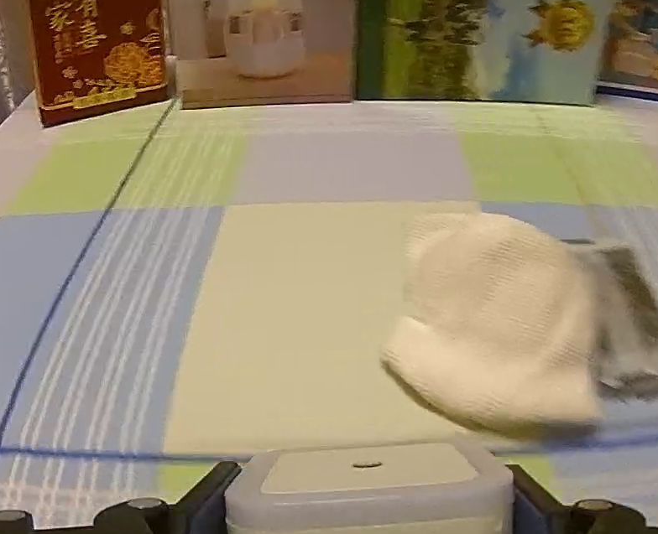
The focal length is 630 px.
quick check: the white sock at (497, 328) or the white square gadget at (369, 504) closer to cam? Reply in plain English. -> It looks like the white square gadget is nearer.
The surface at (607, 120) and the surface at (484, 273): which of them is farther from the lens? Reply in plain English. -> The surface at (607, 120), by depth.
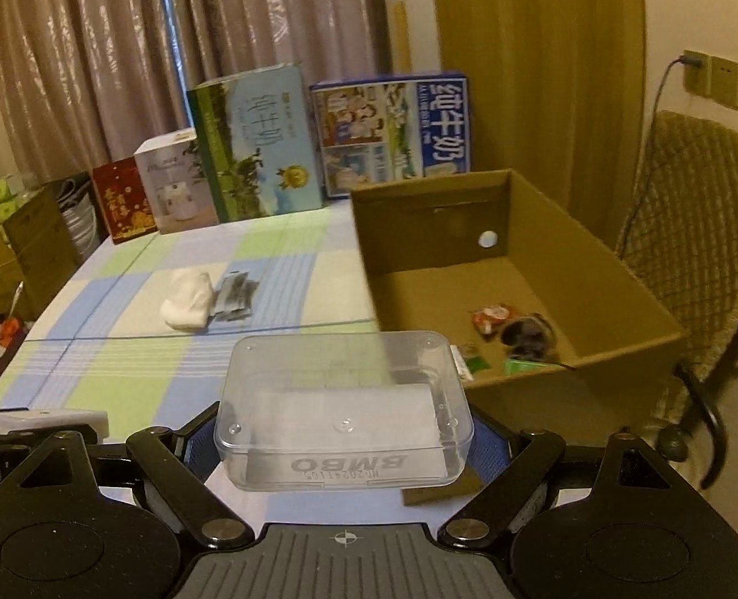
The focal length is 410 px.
quick check: the red wrapper at (493, 317) or the open cardboard box at (541, 398) closer to cam? Reply in plain English. -> It looks like the open cardboard box is nearer.
The surface at (285, 413) and the surface at (340, 276): which of them is farther from the lens? Reply in plain English. -> The surface at (340, 276), by depth.
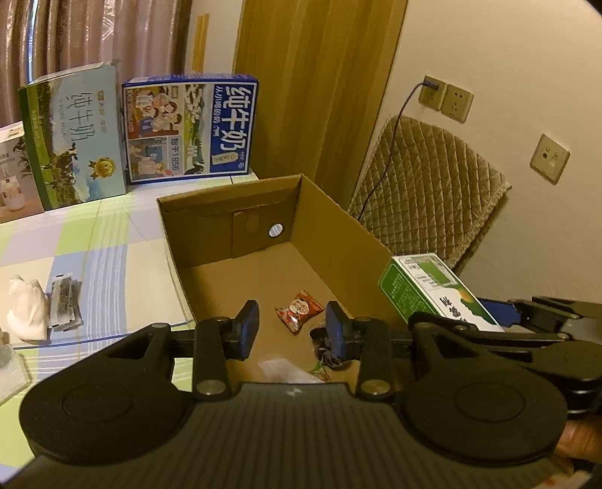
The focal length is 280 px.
quick check: the surface at (483, 184) or the cardboard box at (338, 222) closer to cam? Reply in plain English. -> It looks like the cardboard box at (338, 222) is nearer.
The red snack packet at (299, 310) and the surface at (453, 228): which of them is farther from the lens? Reply in plain English. -> The surface at (453, 228), by depth.
